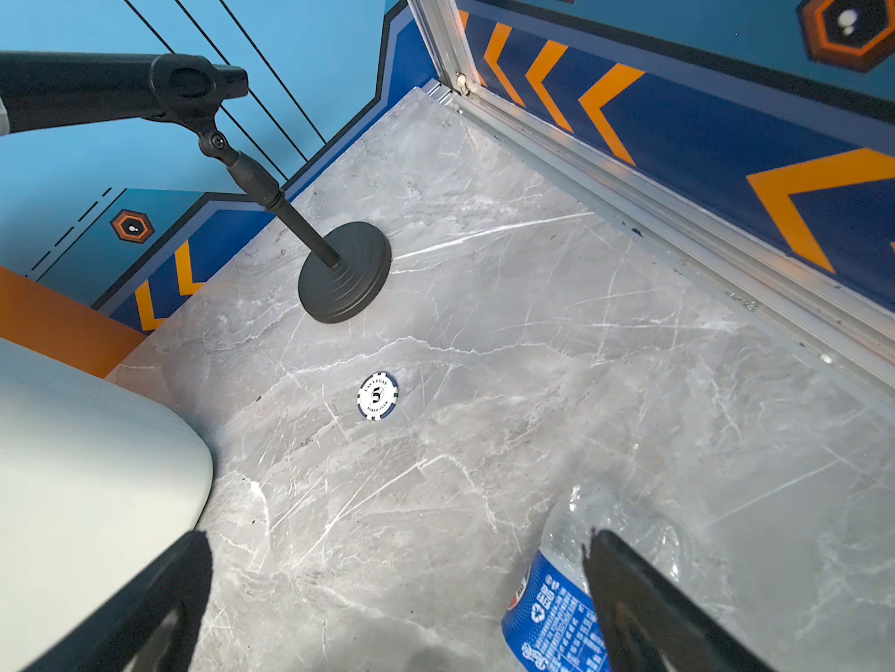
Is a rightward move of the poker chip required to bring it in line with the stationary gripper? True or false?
True
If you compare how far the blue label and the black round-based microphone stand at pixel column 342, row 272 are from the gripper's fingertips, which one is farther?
The black round-based microphone stand
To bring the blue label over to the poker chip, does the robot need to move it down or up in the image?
Up
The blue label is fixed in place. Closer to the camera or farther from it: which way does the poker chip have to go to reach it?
Closer
